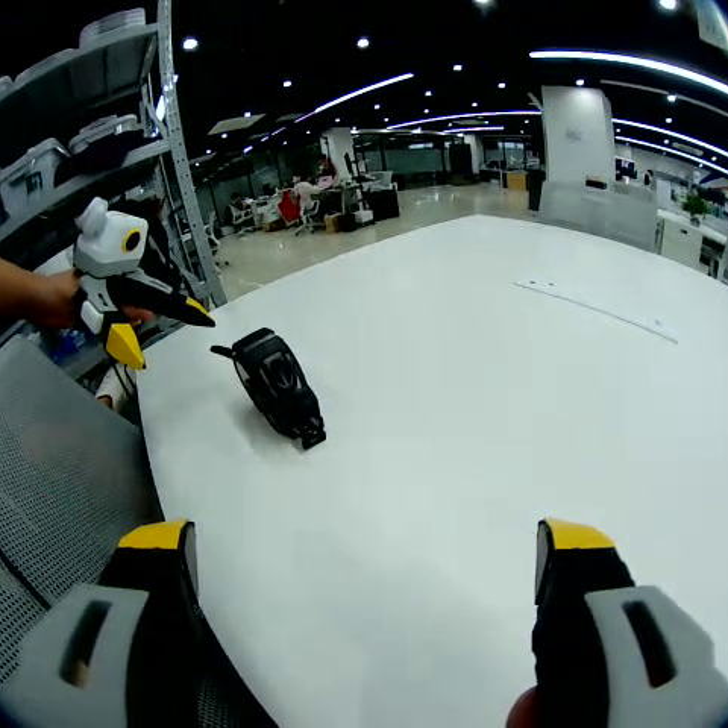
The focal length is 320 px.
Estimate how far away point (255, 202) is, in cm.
506.4
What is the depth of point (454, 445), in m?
0.250
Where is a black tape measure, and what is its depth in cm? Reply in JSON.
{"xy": [266, 364], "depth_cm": 25.5}
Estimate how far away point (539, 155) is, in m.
4.199
